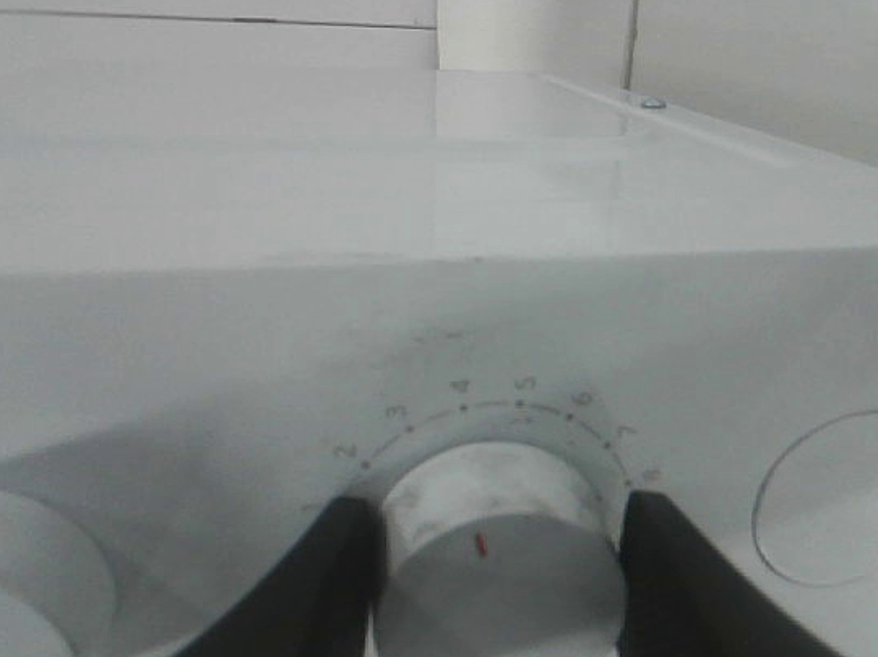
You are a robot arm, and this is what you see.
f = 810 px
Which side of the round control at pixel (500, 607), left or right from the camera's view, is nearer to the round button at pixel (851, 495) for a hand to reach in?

right

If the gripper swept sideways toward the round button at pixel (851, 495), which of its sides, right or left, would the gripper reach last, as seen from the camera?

right

